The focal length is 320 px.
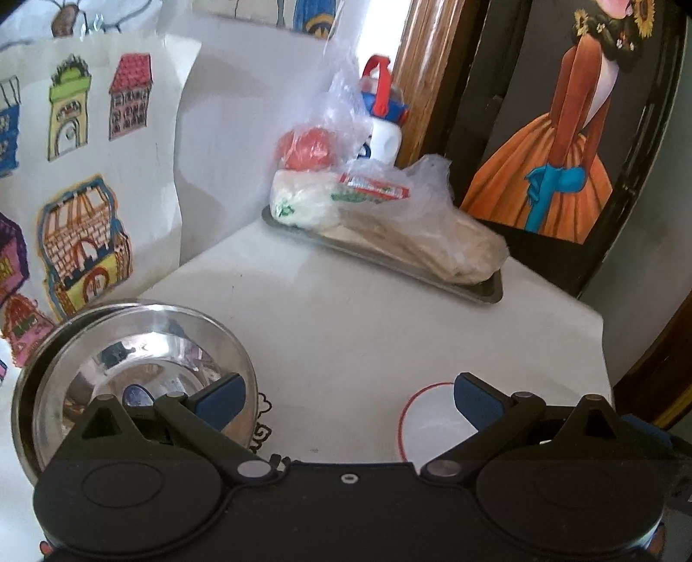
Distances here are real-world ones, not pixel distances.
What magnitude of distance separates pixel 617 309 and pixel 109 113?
1.566 metres

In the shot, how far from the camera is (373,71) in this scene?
1.210 feet

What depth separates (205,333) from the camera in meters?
0.200

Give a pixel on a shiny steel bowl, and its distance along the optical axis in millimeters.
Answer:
(130,363), 186 millimeters

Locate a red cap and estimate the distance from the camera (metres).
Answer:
[382,98], 0.361 metres

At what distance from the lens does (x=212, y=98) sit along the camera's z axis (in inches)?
9.22

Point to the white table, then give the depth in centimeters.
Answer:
(355, 311), 30.0 centimeters

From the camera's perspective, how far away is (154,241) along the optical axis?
245mm

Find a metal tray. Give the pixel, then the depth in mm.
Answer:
[485, 292], 349 mm

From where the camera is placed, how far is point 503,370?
280mm

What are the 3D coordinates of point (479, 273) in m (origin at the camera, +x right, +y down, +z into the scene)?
(0.147, -0.029, 0.342)

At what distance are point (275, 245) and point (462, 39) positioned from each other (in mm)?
547

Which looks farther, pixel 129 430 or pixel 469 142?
pixel 469 142

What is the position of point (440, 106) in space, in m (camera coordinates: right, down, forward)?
(0.162, -0.340, 0.484)

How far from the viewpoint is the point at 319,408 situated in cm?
21.7

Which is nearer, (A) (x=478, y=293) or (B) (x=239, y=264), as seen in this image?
(B) (x=239, y=264)

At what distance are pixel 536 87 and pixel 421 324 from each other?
700 mm

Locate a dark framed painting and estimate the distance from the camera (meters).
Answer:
(558, 143), 0.665 meters

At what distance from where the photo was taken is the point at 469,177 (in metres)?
0.716

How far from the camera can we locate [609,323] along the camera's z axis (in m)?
1.040

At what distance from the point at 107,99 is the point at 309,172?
0.799 feet

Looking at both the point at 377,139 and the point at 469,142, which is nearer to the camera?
the point at 377,139
